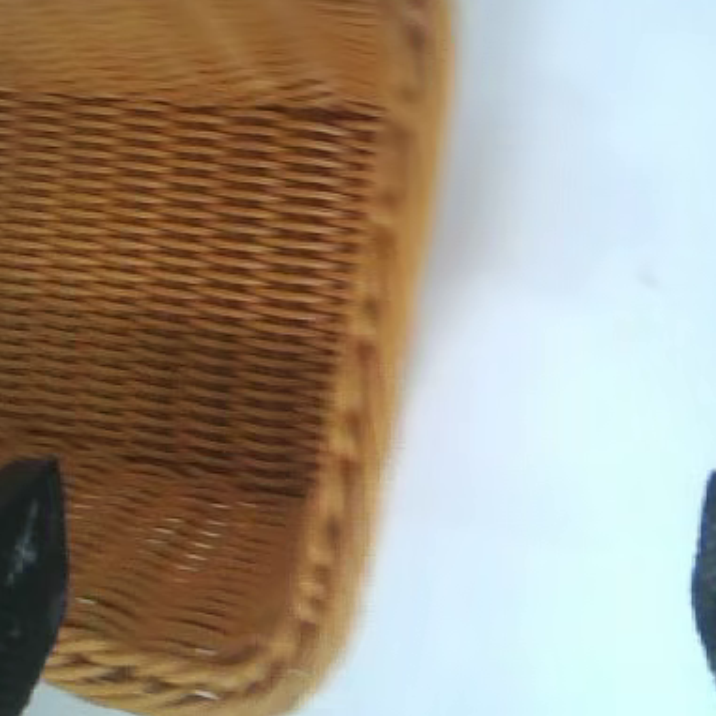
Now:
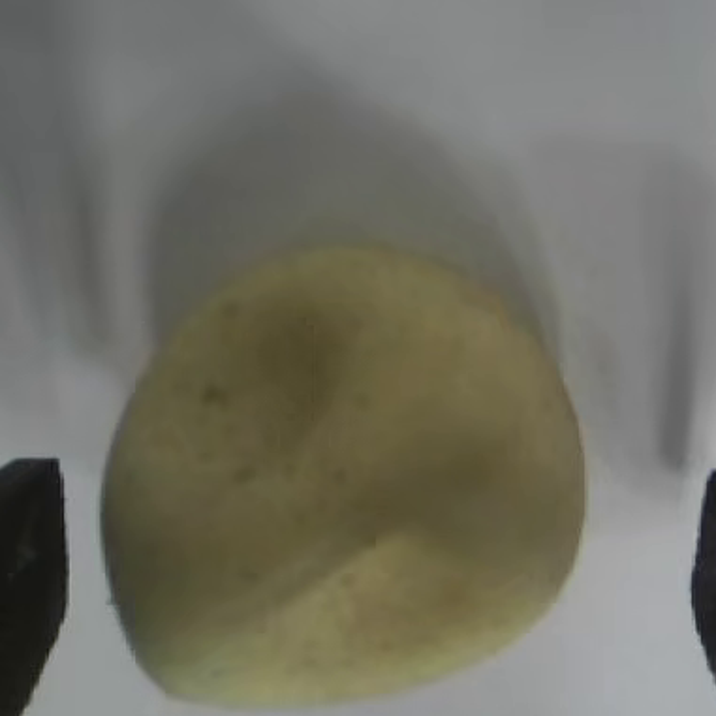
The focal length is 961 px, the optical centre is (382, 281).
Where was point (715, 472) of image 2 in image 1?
on the gripper
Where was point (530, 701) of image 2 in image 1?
out of view
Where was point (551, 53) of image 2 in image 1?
out of view
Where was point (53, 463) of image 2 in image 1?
on the gripper
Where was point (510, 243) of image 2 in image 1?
out of view
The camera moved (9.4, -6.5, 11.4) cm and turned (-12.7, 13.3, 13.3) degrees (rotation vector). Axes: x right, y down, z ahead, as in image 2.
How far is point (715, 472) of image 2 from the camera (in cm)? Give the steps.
In image 1: it moves with the camera, so can't triangulate
Depth by eye ~ 11.9 cm
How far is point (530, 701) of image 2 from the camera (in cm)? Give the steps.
In image 1: out of view, so can't triangulate
Depth by eye ~ 14.4 cm
